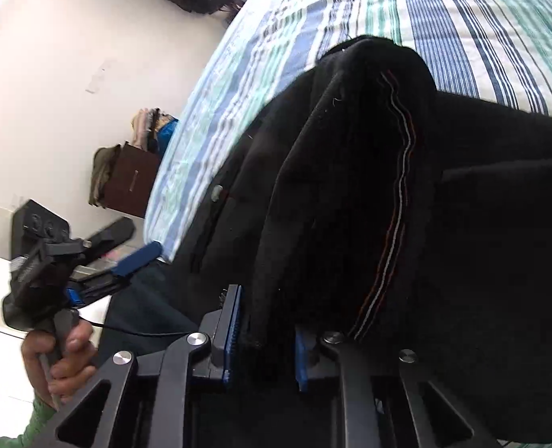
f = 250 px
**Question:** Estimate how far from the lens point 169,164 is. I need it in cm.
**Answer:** 60.1 cm

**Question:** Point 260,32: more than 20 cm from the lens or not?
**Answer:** yes

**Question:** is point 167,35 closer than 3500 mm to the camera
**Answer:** yes

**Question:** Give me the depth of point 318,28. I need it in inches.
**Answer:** 12.0 in

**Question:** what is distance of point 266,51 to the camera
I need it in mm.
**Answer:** 407 mm

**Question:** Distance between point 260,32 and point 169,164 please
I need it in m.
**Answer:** 0.422 m

